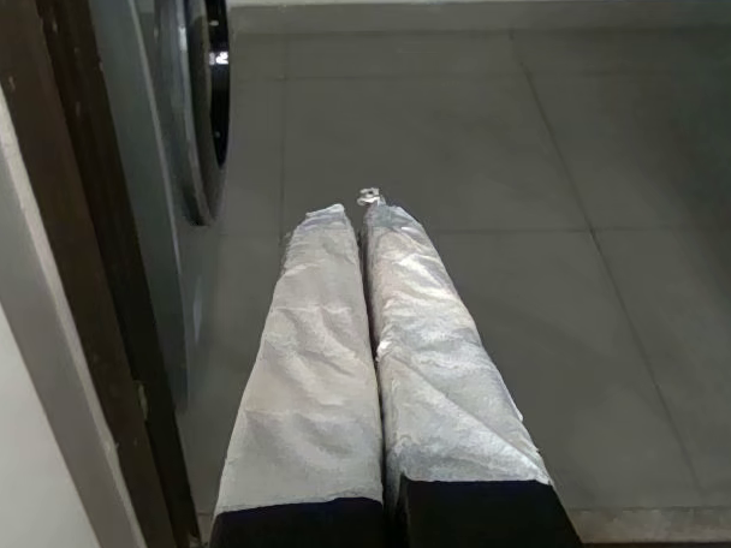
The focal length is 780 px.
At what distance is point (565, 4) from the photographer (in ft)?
7.728

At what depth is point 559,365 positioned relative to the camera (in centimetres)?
134.8

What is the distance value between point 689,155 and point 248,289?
1.033m

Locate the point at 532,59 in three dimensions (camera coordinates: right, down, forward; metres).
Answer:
(0.429, -0.563, 2.100)

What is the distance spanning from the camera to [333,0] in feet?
7.836

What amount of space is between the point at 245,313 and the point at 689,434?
757 mm

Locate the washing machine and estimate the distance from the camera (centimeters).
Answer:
[171,59], 94.6 centimeters

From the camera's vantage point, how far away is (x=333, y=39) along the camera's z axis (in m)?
2.207

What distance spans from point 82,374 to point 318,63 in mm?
1548

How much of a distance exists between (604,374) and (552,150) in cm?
64.8

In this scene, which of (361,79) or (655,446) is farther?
(361,79)

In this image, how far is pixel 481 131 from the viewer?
73.50 inches

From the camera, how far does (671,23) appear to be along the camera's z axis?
2250mm

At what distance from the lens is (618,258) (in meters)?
1.545

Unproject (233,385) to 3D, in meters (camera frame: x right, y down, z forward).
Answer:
(-0.223, 0.186, 1.294)

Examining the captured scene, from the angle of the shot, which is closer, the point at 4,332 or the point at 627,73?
the point at 4,332

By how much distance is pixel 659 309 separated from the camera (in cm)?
144.9

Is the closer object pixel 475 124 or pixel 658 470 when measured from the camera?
pixel 658 470
